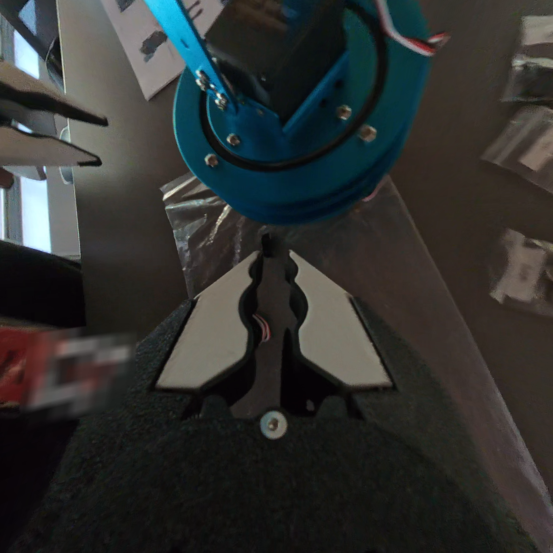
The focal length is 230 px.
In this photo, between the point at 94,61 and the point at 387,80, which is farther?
the point at 94,61

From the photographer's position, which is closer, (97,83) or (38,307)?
(38,307)

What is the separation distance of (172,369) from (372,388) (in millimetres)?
57

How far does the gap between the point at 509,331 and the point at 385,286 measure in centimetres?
6.9

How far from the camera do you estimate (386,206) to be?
160 mm

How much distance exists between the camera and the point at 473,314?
139 millimetres

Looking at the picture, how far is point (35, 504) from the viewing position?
18.7 cm

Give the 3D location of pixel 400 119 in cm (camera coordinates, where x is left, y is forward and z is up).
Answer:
(-4.9, 9.2, 6.2)

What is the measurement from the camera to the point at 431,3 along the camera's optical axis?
169 mm

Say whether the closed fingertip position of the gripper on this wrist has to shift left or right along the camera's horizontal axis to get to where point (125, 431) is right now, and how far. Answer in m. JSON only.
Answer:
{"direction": "left", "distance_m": 0.034}

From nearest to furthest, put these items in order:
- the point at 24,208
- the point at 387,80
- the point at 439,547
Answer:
the point at 439,547, the point at 387,80, the point at 24,208

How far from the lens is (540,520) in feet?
0.390

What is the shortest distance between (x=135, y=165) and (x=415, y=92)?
0.241m

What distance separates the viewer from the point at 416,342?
0.475 ft

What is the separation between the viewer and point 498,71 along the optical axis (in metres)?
0.151

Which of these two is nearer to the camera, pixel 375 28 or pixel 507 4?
pixel 375 28

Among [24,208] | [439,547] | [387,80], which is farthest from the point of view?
[24,208]

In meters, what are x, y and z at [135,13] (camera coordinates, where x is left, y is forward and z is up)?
(0.155, 0.255, 0.288)

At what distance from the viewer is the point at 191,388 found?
0.206 feet

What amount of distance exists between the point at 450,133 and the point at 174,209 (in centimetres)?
21.7

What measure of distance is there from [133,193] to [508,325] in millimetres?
307

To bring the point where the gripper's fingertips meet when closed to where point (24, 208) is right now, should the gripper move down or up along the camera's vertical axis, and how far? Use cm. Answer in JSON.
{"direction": "up", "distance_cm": 41.4}

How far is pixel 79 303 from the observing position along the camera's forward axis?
23.8 centimetres

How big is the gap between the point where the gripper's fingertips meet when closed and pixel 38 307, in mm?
253

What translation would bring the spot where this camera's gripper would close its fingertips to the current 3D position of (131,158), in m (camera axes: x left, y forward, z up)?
(0.144, 0.080, 0.103)

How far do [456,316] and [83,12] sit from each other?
511mm

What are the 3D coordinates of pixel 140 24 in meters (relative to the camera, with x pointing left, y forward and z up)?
(0.147, 0.251, 0.273)
